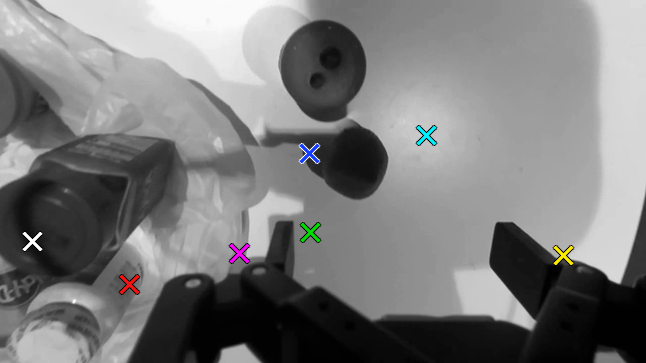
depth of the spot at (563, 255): 0.319 m
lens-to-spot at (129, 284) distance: 0.242 m
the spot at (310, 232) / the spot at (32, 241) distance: 0.173 m
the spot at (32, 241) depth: 0.148 m
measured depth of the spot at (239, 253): 0.263 m
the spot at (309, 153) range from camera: 0.263 m
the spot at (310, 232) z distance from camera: 0.284 m
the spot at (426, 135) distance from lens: 0.269 m
